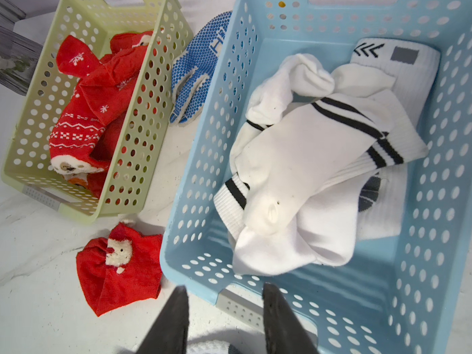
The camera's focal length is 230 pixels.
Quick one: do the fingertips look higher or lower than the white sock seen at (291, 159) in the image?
The fingertips are lower in the image.
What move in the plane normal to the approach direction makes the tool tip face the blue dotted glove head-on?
I'd say 0.044 m to the left and 0.064 m up.
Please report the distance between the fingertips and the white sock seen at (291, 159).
Estimated at 0.133 m.
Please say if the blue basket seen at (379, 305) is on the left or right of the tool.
Easy: right.
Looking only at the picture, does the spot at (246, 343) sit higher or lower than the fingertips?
In the picture, the spot at (246, 343) appears lower than the fingertips.
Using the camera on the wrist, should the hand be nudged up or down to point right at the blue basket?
Move down in the image.
